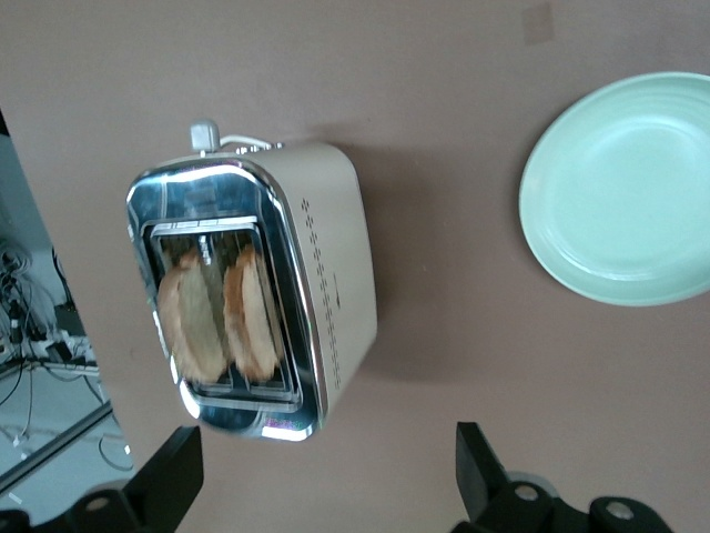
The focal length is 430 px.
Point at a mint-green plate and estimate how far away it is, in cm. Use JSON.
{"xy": [615, 188], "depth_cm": 39.0}
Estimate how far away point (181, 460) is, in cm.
13.2
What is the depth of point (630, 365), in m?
0.444
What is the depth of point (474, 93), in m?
0.404
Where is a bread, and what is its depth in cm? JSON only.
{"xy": [247, 328], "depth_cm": 30.9}
